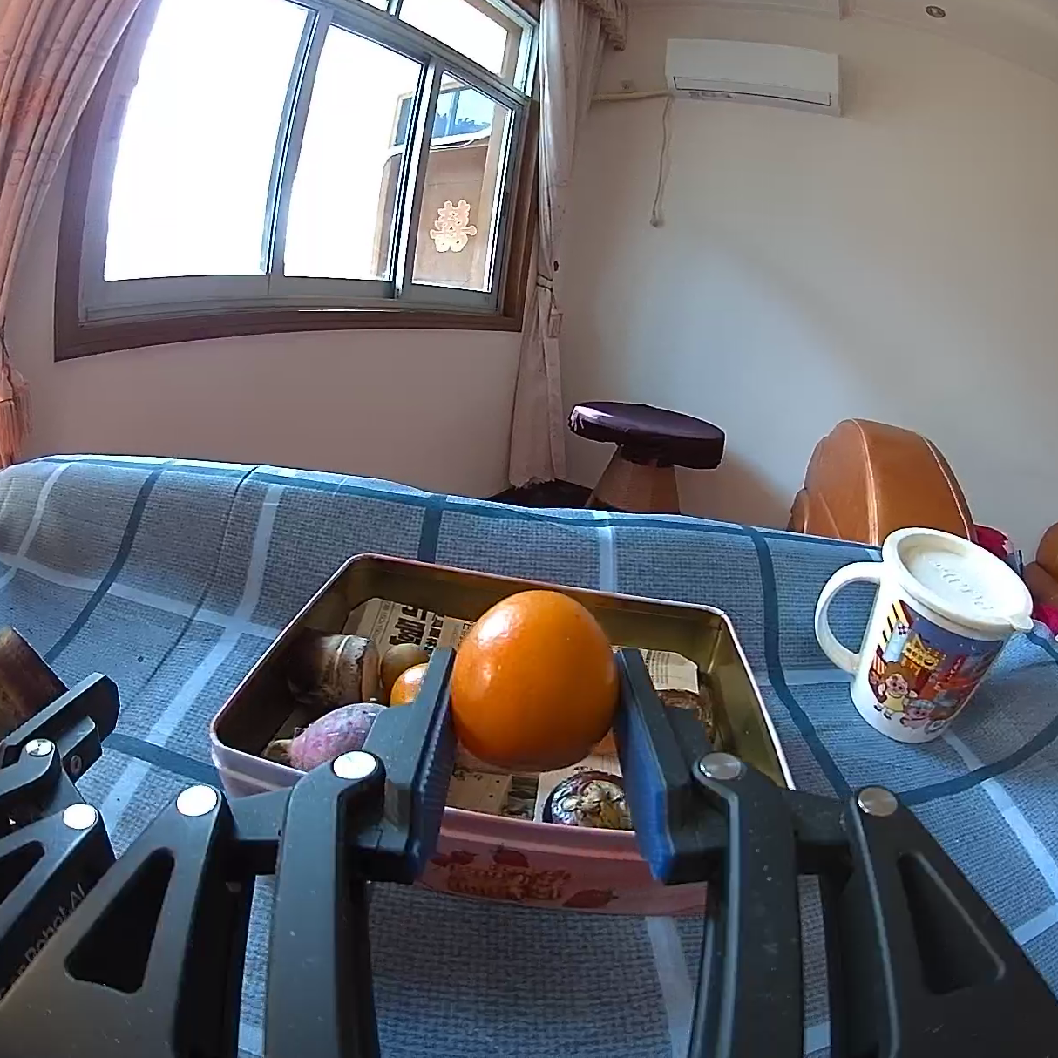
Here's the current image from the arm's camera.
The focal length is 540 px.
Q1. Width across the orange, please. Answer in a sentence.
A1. My estimate is 3.2 cm.

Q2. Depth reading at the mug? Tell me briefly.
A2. Approximately 20.8 cm.

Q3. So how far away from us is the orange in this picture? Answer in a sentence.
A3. Its depth is about 9.4 cm.

